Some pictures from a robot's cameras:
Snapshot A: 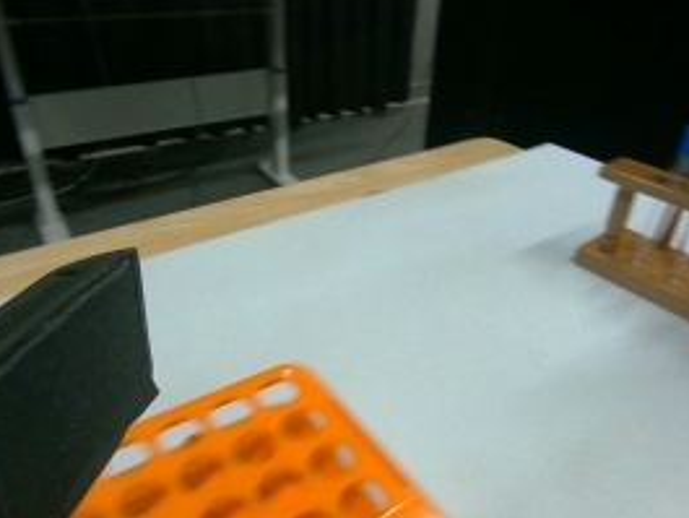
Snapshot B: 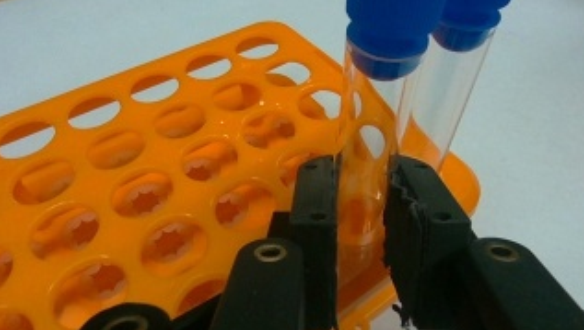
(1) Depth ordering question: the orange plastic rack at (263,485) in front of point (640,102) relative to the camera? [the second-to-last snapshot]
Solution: Yes
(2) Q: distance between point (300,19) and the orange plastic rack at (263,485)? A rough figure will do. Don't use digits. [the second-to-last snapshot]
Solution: Two hundred twenty-eight centimetres
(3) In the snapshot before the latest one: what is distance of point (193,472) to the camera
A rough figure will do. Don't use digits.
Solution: Twenty-two centimetres
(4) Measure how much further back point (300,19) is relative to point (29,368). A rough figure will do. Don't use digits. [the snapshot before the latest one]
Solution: Two hundred eighteen centimetres
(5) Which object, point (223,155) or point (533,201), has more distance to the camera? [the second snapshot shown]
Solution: Point (533,201)
